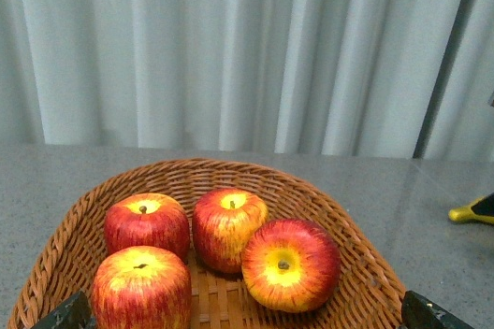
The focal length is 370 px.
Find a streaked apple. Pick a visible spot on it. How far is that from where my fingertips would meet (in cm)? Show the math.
Where the fingertips would meet: at (238, 297), depth ≈ 10.2 cm
Streaked apple: at (292, 260), depth ≈ 25.9 cm
Forward = object depth - fingertip depth = 25.9 - 10.2 = 15.7 cm
Right of the fingertips ≈ 5.1 cm
Down from the fingertips ≈ 0.7 cm
Total distance = √(forward² + right² + down²) = √(15.7² + 5.1² + 0.7²) = 16.5 cm
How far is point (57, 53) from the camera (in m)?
0.58
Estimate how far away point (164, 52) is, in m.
0.59
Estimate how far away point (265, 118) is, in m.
0.67
